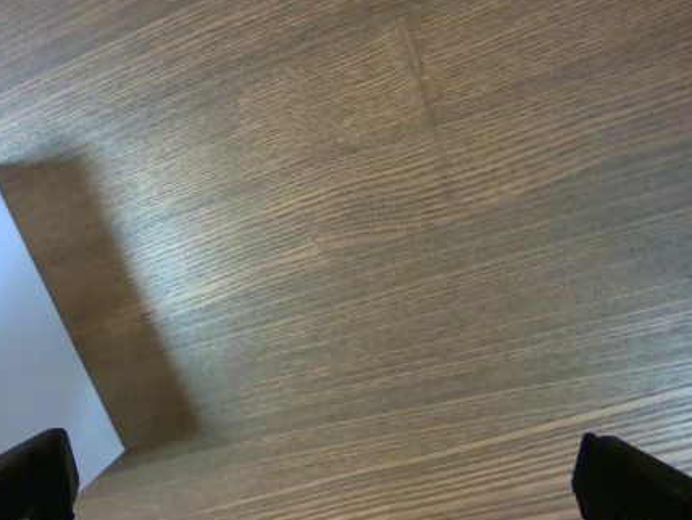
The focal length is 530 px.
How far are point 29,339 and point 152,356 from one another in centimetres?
6.5

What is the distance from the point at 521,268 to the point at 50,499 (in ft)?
0.766

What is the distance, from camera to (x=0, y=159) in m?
0.302

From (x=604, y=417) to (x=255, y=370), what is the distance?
0.189 metres

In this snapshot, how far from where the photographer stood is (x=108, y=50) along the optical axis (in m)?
0.283

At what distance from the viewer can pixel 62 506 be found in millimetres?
88

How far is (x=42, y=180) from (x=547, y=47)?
282 millimetres

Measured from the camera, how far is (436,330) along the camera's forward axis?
0.280m

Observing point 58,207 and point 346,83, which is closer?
point 346,83

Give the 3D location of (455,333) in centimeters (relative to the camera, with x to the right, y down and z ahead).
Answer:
(5.8, 3.9, 27.9)

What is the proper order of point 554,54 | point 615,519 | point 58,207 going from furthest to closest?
1. point 58,207
2. point 554,54
3. point 615,519

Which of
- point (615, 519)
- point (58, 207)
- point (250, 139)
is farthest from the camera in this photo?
point (58, 207)

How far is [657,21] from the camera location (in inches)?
9.62

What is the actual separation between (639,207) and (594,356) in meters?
0.078

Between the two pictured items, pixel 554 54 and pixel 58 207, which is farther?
pixel 58 207

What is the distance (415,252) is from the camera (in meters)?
0.275

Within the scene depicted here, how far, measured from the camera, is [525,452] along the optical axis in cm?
28.3

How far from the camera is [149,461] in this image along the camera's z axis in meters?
0.316

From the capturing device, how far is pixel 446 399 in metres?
0.284

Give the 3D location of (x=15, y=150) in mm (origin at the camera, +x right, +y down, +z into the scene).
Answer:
(-192, -63, 299)

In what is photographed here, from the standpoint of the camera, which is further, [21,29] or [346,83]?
[21,29]

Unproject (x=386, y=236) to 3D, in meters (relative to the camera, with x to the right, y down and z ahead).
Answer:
(0.021, -0.012, 0.276)

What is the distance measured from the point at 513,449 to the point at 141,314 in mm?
223
